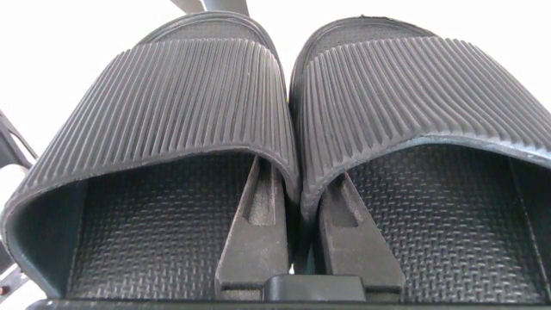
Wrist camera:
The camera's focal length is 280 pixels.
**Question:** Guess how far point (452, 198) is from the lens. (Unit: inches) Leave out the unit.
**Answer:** 4.1

